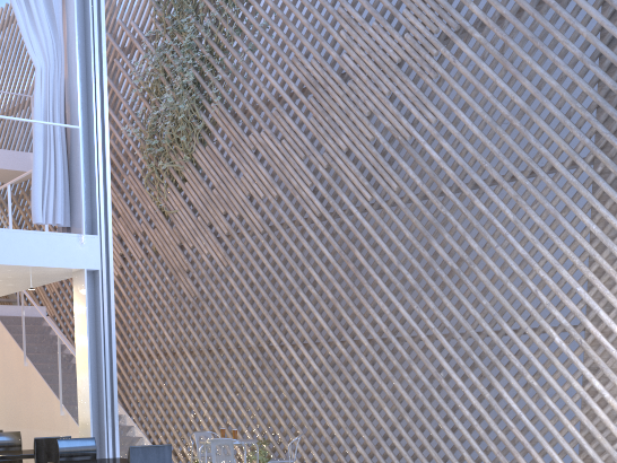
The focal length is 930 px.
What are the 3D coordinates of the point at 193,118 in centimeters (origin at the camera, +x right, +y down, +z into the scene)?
(-82, -75, 712)

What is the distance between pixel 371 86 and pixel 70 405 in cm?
333

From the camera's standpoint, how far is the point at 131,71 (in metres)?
7.90

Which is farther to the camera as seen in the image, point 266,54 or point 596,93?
point 266,54

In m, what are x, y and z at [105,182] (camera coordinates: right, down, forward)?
(-1.01, -0.23, 4.88)

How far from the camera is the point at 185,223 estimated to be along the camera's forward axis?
7.13 m

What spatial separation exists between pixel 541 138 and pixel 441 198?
0.86m

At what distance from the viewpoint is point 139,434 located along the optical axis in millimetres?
7339

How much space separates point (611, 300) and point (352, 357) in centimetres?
168

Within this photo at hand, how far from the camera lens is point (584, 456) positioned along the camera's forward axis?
15.4 feet

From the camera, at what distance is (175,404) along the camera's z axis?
706 centimetres

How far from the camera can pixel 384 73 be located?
19.4 feet

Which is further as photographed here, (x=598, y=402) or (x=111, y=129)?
(x=111, y=129)

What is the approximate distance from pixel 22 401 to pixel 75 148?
3596mm

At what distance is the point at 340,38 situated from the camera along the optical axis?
6.17 meters

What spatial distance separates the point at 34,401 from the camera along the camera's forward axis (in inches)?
298

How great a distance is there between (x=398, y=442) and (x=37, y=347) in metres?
3.82

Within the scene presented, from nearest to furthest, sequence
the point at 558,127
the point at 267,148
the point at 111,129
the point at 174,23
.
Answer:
the point at 558,127 < the point at 267,148 < the point at 174,23 < the point at 111,129

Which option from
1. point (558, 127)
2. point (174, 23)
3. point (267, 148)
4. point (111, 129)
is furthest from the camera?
point (111, 129)

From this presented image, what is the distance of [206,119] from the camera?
7054 millimetres

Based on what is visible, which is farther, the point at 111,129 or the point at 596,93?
the point at 111,129

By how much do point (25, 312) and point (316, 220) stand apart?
3.55 meters

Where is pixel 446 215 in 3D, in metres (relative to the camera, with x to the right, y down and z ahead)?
(0.74, -0.06, 5.42)
